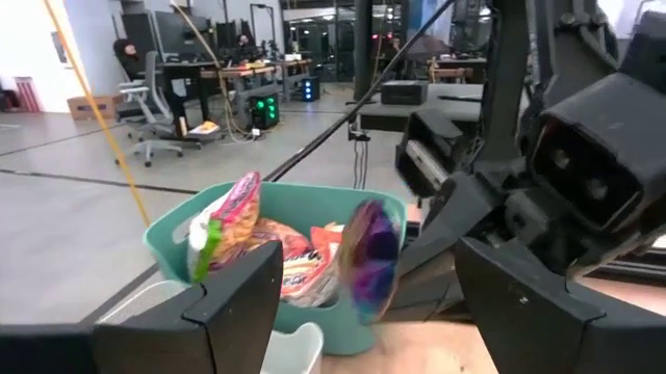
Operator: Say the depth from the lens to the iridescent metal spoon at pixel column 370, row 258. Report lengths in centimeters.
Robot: 13.5 cm
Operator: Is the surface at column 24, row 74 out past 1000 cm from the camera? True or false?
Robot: False
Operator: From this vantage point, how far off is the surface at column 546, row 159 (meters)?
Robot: 0.150 m
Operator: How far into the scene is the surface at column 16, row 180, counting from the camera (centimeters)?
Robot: 316.9 cm
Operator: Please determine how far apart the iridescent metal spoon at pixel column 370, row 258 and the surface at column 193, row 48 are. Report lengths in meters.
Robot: 4.487 m
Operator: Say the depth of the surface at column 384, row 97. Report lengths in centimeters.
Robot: 90.0 cm
